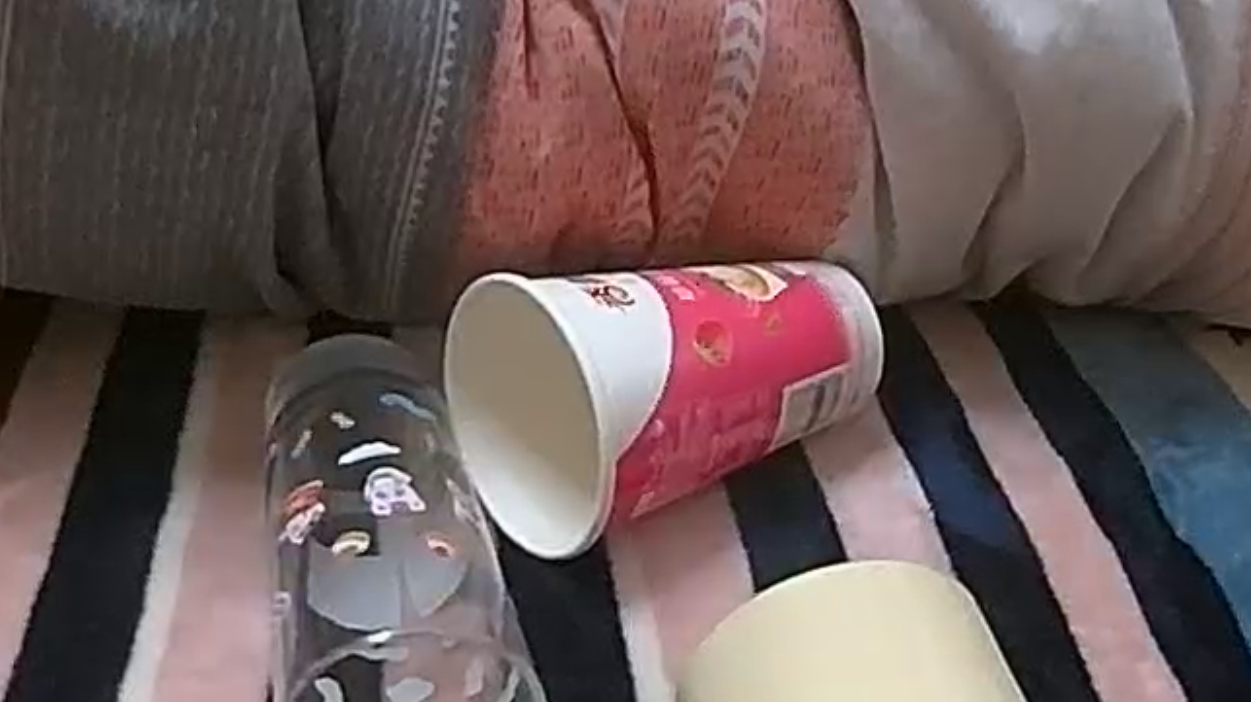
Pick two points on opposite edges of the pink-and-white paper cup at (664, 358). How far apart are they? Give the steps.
Actual span ≈ 6.6 cm
Edges: (660, 271), (671, 502)
Span in the image = √((671 − 660)² + (502 − 271)²) = 231 px
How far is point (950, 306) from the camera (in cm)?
47.8
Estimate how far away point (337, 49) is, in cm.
32.4
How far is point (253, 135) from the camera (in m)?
0.321
